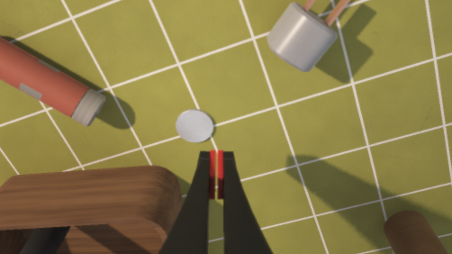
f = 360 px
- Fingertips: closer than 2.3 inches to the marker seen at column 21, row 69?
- no
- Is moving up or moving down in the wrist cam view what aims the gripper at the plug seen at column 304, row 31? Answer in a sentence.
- Going by the hand-eye camera, the hand must shift toward the plug seen at column 304, row 31 up.
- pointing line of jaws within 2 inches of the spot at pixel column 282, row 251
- no
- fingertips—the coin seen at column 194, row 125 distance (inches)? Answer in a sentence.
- The gap between the jaw tips and the coin seen at column 194, row 125 is about 1.8 inches.
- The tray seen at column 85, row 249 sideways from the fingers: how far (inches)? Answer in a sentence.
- The side-to-side move that centers the gripper on the tray seen at column 85, row 249 is 3.6 inches to the left.
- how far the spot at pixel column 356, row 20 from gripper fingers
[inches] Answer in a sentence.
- Right now, the spot at pixel column 356, row 20 is 3.8 inches from the gripper tips.
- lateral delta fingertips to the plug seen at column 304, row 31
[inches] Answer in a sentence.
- Laterally, the plug seen at column 304, row 31 lies away from the gripper tips by 1.5 inches to the right.
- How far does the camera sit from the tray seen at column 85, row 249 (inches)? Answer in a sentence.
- The depth at the tray seen at column 85, row 249 is 9.8 inches.
